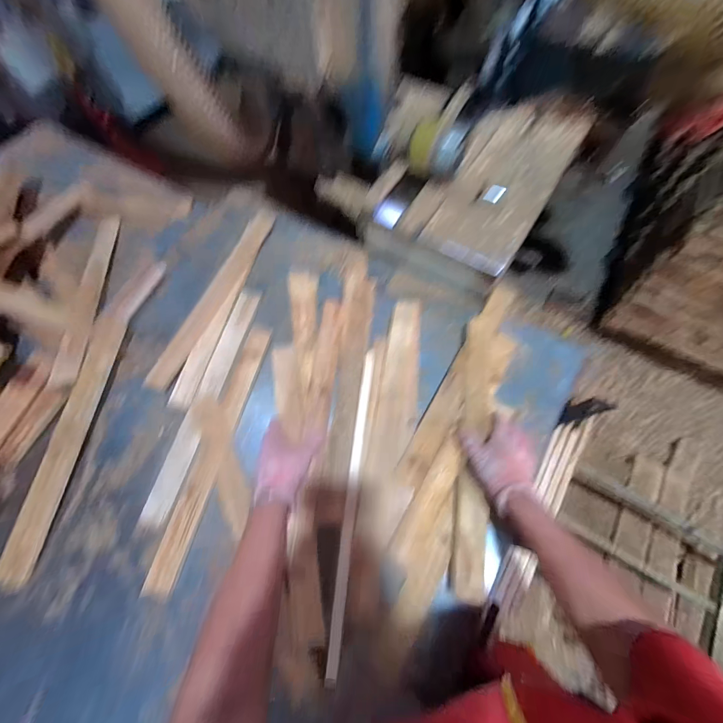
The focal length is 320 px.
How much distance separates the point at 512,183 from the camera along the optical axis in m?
0.753

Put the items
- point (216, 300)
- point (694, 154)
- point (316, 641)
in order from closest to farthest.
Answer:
point (316, 641) < point (216, 300) < point (694, 154)

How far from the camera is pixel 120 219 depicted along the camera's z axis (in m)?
0.870

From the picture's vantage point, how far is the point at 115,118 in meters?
1.705

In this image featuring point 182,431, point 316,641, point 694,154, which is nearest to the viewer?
point 316,641

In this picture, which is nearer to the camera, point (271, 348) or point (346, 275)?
point (271, 348)

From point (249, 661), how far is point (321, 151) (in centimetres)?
93.2

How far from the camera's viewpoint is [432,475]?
556mm

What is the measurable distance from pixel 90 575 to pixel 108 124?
213.6cm

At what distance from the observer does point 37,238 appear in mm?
789

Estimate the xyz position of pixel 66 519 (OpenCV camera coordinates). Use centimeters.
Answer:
(-56.2, 30.0, 60.1)

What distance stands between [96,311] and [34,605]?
573 millimetres

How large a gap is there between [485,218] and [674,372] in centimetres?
140.1

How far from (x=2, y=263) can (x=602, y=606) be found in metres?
1.221

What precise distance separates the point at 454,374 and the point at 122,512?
683 millimetres

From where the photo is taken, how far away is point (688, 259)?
1069 millimetres

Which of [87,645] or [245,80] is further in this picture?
[245,80]

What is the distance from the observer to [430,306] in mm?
755

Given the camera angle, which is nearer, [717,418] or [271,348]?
[271,348]

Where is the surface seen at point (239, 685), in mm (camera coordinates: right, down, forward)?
(-124, 328, 320)

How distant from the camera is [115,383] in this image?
67.9 centimetres

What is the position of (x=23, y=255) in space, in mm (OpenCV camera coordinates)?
(-808, -253, 754)

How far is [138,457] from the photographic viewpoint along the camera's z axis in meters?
0.639
